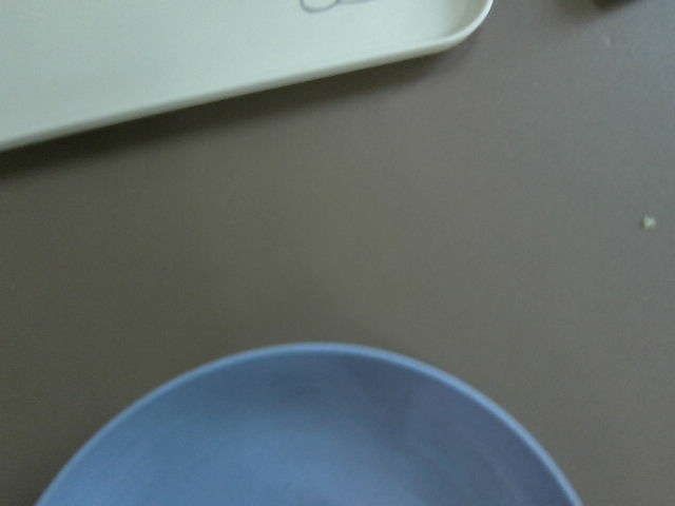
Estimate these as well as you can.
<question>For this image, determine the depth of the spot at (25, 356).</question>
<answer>About 0.204m</answer>
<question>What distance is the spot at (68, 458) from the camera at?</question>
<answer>About 0.198m</answer>
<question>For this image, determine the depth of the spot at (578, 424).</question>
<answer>About 0.208m</answer>
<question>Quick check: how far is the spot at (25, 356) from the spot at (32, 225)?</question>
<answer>About 0.056m</answer>
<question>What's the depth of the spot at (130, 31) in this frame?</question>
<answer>About 0.230m</answer>
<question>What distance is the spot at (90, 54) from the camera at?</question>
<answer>About 0.228m</answer>
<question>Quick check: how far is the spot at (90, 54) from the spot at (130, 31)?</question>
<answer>About 0.022m</answer>
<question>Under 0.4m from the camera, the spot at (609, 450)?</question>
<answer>Yes</answer>
